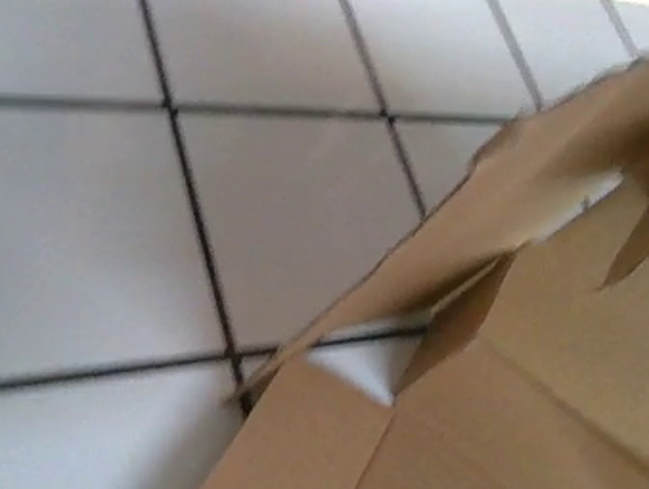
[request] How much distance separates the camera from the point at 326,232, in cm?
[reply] around 29.2 cm
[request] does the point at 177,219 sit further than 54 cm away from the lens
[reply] no
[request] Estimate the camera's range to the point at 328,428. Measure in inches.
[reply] around 9.9 in
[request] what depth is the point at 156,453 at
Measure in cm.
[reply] around 22.2 cm
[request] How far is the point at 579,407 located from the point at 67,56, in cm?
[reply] around 23.7 cm
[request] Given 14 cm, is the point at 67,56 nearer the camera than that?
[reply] no
